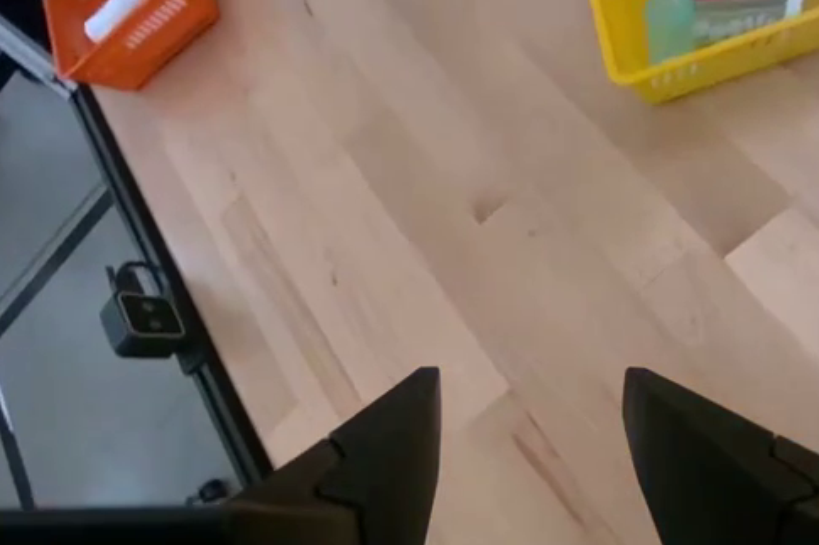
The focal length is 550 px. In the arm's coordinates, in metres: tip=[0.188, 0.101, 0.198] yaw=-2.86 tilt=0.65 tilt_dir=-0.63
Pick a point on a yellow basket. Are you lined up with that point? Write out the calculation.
Yellow basket: pixel (818, 26)
Going straight down, the gripper lands at: (670, 381)
Error right in the image ≈ 0.079 m
Error up in the image ≈ 0.169 m
Image right, in the arm's axes = (cos(yaw), sin(yaw)) = (cos(-2.86), sin(-2.86)) = (-0.961, -0.278)
Image up, in the arm's axes = (-sin(yaw), cos(yaw)) = (0.278, -0.961)
Move = error right * image right + error up * image up = 0.079 * (-0.961, -0.278) + 0.169 * (0.278, -0.961) = (-0.029, -0.184) m
Goal = tip + move = (0.188, 0.101) + (-0.029, -0.184) = (0.159, -0.083) m
Distance to move = sqrt((-0.029)^2 + (-0.184)^2) = 0.186 m
Lined up (within 0.02 m)? 0.186 >= 0.02, so no
